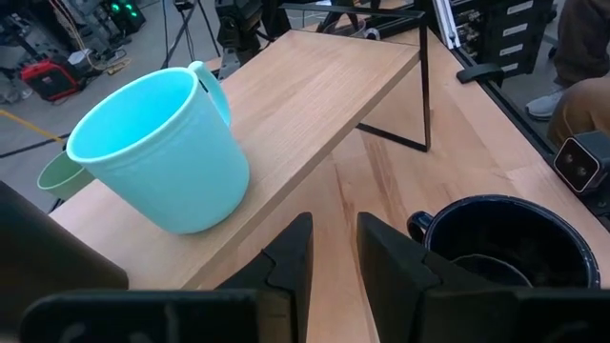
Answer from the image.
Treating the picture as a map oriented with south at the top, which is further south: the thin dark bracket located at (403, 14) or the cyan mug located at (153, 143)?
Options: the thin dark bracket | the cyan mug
the thin dark bracket

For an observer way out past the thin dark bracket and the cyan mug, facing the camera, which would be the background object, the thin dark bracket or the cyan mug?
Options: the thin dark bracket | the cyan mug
the cyan mug

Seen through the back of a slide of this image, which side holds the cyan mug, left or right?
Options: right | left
right

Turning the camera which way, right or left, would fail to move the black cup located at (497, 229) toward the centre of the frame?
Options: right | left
left

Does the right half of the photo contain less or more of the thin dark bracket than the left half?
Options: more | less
more

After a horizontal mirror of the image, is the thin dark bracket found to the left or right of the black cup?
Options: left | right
right

